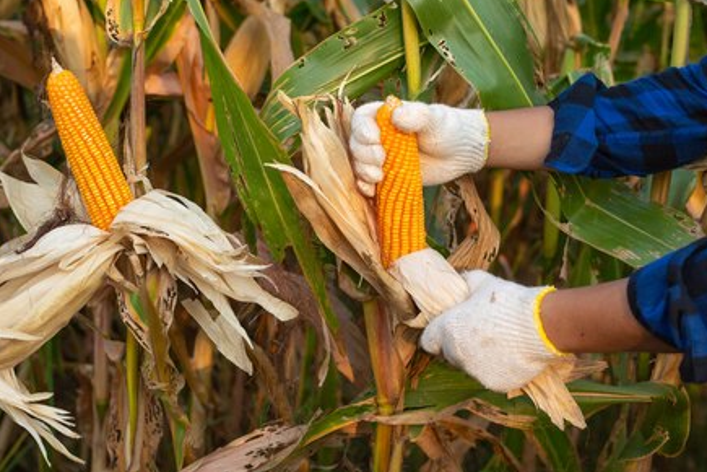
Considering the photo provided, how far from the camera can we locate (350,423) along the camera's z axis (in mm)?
2027

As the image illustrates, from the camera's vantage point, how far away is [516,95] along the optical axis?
6.79 ft

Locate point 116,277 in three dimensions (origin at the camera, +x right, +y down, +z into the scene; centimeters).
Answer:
(-39, 7, 191)

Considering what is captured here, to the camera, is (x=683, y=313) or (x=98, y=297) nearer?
(x=683, y=313)

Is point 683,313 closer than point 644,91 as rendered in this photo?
Yes

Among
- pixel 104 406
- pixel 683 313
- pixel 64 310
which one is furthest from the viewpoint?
pixel 104 406

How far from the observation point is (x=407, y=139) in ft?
6.01

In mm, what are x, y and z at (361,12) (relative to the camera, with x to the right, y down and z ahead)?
(19, -523, 2755)

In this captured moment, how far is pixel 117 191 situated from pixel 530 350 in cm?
70

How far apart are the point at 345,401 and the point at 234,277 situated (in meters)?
1.71

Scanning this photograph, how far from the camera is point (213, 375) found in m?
3.42

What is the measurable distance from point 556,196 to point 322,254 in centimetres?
57

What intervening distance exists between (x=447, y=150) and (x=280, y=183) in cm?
28

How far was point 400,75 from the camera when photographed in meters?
2.16

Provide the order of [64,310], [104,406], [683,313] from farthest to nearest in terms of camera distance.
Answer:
[104,406] > [64,310] > [683,313]

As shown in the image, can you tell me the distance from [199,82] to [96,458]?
0.86m

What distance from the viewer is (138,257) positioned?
6.28 ft

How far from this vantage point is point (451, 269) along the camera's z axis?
1.85m

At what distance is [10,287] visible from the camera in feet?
6.26

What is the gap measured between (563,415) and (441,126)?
497 mm

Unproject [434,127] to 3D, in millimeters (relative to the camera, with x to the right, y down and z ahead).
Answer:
(131, -174, 1895)

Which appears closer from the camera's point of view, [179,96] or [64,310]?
[64,310]

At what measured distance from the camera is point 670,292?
5.03ft
